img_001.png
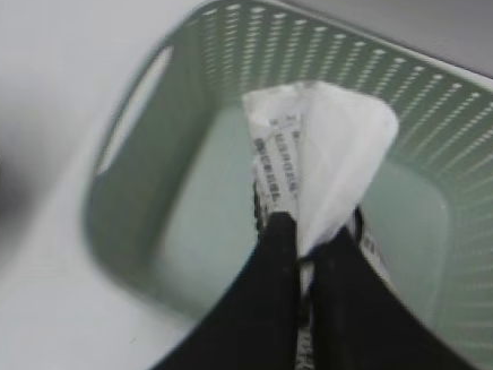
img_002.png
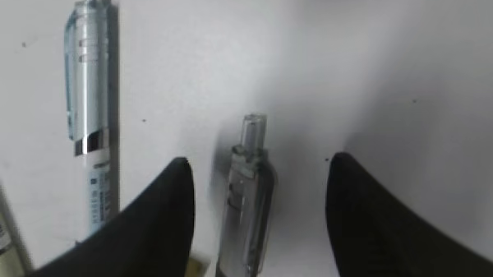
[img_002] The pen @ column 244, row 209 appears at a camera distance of 5 inches.
